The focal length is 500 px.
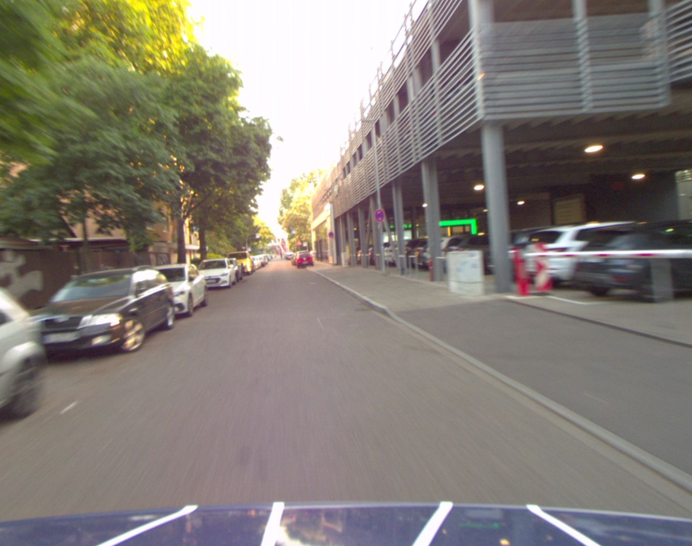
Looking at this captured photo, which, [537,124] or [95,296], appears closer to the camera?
[95,296]

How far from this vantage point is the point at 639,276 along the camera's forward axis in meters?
9.97

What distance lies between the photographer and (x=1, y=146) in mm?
6421

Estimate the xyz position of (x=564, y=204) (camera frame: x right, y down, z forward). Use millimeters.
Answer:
(15540, -5040, 38559)

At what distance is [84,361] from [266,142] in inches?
732

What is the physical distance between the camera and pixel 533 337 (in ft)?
27.7

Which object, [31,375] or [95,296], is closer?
[31,375]

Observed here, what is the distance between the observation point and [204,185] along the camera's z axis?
24.6 m

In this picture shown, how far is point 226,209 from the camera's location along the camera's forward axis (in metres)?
45.5

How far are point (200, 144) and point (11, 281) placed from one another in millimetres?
10369

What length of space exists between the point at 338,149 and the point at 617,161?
63.9 ft

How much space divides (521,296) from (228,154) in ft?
47.0

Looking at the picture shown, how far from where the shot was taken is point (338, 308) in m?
14.4

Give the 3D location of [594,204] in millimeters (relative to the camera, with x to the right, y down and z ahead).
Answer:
(16182, -4604, 35548)

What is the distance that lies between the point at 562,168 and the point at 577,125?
11633mm

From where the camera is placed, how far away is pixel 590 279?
10.7m

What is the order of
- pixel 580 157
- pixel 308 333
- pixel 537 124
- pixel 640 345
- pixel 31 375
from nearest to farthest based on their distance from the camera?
pixel 31 375
pixel 640 345
pixel 308 333
pixel 537 124
pixel 580 157

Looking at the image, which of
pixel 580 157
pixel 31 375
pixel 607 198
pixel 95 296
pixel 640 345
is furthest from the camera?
pixel 607 198

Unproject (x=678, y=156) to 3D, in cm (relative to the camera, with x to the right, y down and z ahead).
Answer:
(1821, -654, 3033)

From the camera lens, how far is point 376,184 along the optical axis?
84.0ft

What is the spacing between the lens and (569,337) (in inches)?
325

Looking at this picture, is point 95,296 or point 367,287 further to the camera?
point 367,287

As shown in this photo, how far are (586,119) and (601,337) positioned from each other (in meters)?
12.2
